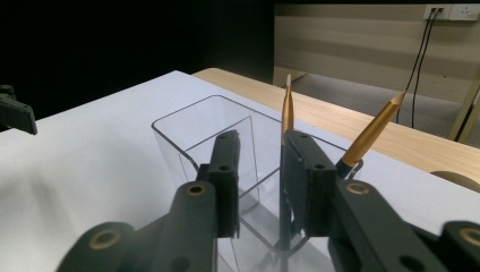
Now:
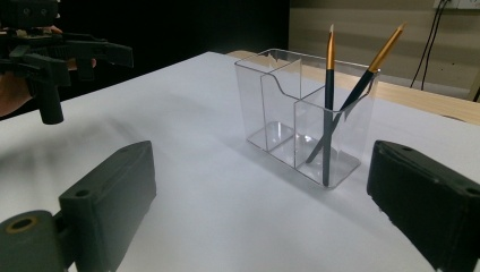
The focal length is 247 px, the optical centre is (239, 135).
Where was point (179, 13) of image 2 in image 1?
[148, 24]
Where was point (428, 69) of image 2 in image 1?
[419, 82]
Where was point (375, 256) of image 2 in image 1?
out of view
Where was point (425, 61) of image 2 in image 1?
[416, 74]
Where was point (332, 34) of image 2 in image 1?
[289, 88]
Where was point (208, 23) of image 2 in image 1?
[183, 34]
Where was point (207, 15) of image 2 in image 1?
[182, 26]
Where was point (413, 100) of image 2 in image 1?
[409, 145]
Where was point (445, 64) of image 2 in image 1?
[437, 76]
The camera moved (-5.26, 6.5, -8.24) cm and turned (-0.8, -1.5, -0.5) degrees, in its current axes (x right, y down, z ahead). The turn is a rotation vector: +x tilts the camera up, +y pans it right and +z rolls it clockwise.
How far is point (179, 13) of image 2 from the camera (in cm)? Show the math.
Same point in image 1: (148, 24)
Lens distortion: small
With the camera's turn undone = (148, 24) rotated by (0.8, 1.5, 0.5) degrees = (156, 20)
Disparity in x = 156 - 179 = -23 px
Pixels from centre = 156 - 239 = -83 px
Depth = (focal length · move right - pixels from centre · move ahead) / disparity = (247 · (-5.26) - (-83) · (-8.24)) / (-23) = (-1299.22 - 683.92) / (-23) = -1983.14 / (-23) = 86.2 cm
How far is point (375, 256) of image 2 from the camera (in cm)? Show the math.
Same point in image 1: out of view, so can't triangulate
Depth by eye ≈ 17.6 cm
